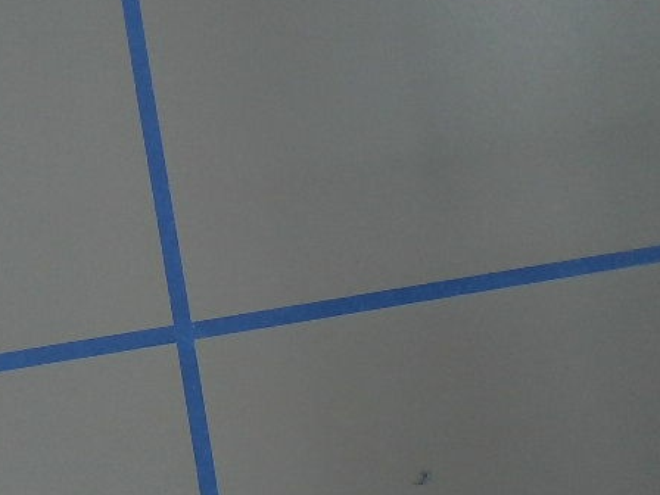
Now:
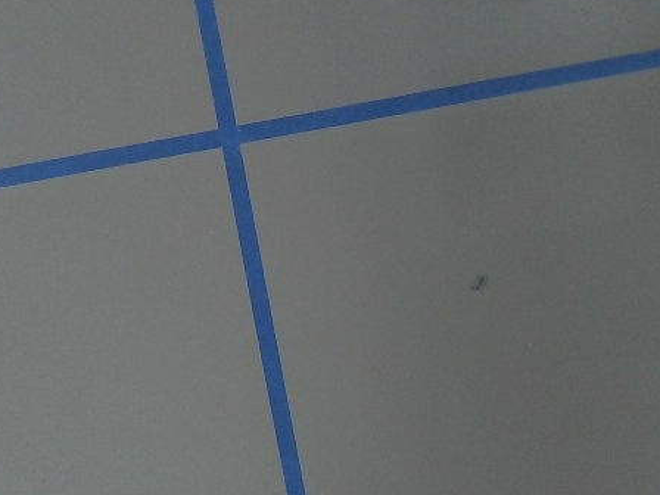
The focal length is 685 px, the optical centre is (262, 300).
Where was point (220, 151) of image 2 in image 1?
[174, 346]
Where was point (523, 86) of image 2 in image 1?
[465, 289]
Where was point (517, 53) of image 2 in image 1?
[460, 258]
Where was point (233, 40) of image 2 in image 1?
[190, 240]
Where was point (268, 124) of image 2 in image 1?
[222, 321]
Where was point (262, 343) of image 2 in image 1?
out of view
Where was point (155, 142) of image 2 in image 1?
[111, 336]
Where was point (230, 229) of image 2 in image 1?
[182, 423]
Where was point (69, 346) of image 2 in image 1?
out of view
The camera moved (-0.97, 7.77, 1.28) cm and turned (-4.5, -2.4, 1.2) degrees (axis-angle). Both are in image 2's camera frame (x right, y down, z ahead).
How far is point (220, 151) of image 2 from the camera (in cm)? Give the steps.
In image 1: (174, 346)
Lens distortion: small
Without the rotation = (174, 346) rotated by (4.5, 2.4, -1.2) degrees = (204, 294)
Parallax in y = 294 - 151 = 143 px
Pixels from centre = 294 - 300 = -6 px
Depth = (focal length × move down - pixels from centre × move ahead) / parallax = (685 × 7.77 - (-6) × 1.28) / 143 = (5322.45 - (-7.68)) / 143 = 5330.13 / 143 = 37.3 cm
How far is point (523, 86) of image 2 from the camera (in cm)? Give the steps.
In image 1: (465, 289)
Lens distortion: small
Without the rotation = (465, 289) rotated by (4.5, 2.4, -1.2) degrees = (497, 230)
Parallax in y = 230 - 86 = 144 px
Pixels from centre = 230 - 300 = -70 px
Depth = (focal length × move down - pixels from centre × move ahead) / parallax = (685 × 7.77 - (-70) × 1.28) / 144 = (5322.45 - (-89.6)) / 144 = 5412.05 / 144 = 37.6 cm
